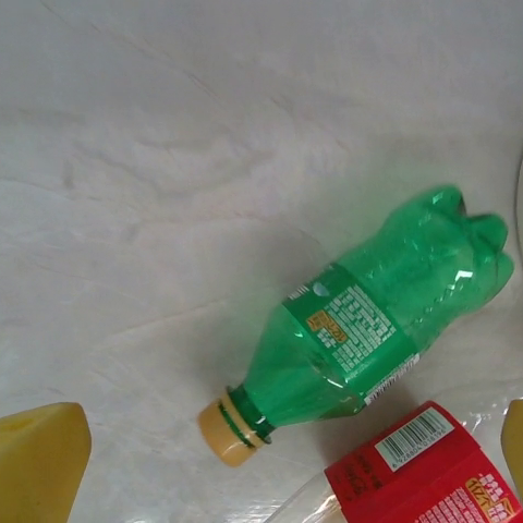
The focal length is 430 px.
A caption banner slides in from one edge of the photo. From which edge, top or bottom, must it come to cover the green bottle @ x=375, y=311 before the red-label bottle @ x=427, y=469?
top
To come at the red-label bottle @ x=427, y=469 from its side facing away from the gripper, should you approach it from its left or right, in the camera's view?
right
